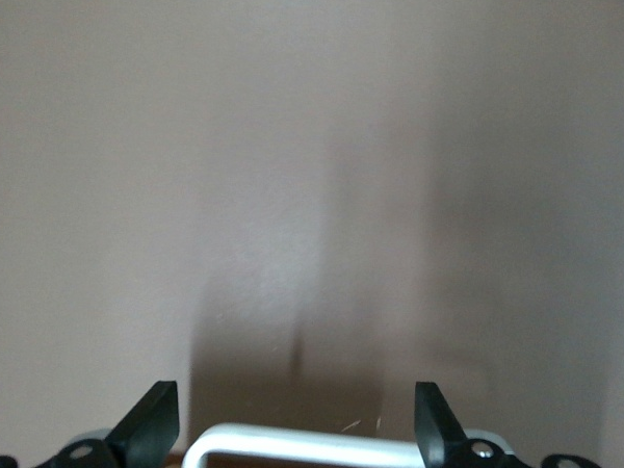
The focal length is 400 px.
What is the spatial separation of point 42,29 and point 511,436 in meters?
0.536

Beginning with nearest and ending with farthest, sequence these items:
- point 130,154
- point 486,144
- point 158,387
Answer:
point 158,387 → point 486,144 → point 130,154

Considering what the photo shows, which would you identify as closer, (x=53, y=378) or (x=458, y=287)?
(x=458, y=287)

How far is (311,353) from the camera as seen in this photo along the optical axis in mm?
348

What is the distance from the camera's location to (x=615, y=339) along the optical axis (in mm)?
326

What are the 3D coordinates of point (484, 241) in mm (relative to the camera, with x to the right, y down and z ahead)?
(144, 6, 333)

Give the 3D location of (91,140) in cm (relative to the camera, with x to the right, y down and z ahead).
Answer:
(-19.4, -8.2, 35.7)

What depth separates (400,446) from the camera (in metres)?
0.295

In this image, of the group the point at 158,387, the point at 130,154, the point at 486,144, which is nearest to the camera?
the point at 158,387

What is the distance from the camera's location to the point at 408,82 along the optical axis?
1.089ft

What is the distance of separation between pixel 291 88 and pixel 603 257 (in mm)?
295

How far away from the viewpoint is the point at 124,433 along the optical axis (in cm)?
11.7

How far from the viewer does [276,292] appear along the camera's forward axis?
34.9 cm

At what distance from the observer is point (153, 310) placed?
35.8 centimetres

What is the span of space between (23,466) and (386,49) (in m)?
0.495

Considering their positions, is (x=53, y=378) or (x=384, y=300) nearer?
(x=384, y=300)

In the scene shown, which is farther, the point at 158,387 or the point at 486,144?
the point at 486,144

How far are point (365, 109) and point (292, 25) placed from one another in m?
0.093

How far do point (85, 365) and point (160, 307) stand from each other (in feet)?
0.298

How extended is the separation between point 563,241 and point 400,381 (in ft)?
0.589

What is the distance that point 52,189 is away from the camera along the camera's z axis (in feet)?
1.186

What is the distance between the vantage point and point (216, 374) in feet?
1.167

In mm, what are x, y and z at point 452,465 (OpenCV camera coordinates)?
(35, 57, 97)
